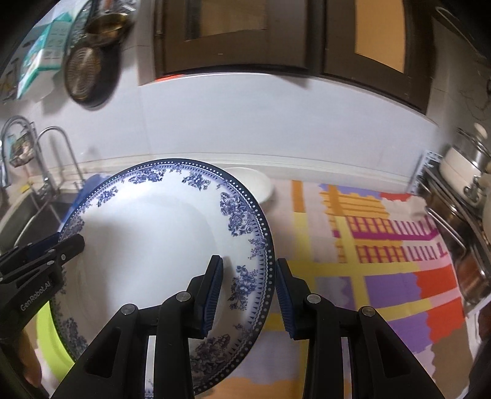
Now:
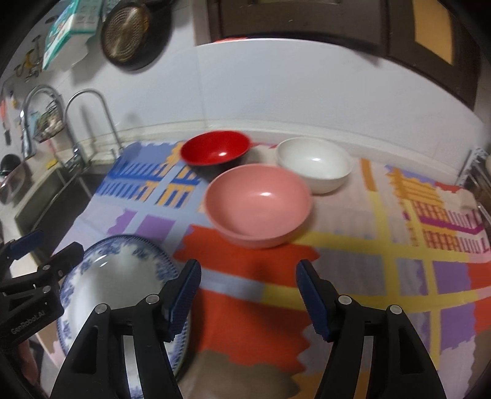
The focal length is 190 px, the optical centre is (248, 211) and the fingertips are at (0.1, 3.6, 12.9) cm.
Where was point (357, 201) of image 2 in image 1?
[279, 225]
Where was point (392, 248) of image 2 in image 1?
[312, 268]
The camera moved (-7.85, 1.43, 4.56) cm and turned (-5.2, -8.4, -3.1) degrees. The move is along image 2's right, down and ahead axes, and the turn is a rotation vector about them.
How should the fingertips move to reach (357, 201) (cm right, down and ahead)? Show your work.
In image 1: (279, 225)
Lens distortion: too large to triangulate
Depth ≈ 28.1 cm
Right of the camera ≈ 18.3 cm
Down from the camera ≈ -1.6 cm
From the fingertips = (right, down, depth) - fingertips = (18.3, -1.6, 28.1) - (0.1, 3.6, 12.9) = (18.2, -5.2, 15.2) cm
Between the fingers? no
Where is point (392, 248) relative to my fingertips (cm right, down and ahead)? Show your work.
In image 1: (312, 268)
Lens distortion: too large to triangulate
Depth ≈ 21.5 cm
Right of the camera ≈ 21.0 cm
Down from the camera ≈ 5.5 cm
From the fingertips = (right, down, depth) - fingertips = (21.0, 5.5, 21.5) - (0.1, 3.6, 12.9) = (20.9, 1.9, 8.6) cm
Between the fingers? no
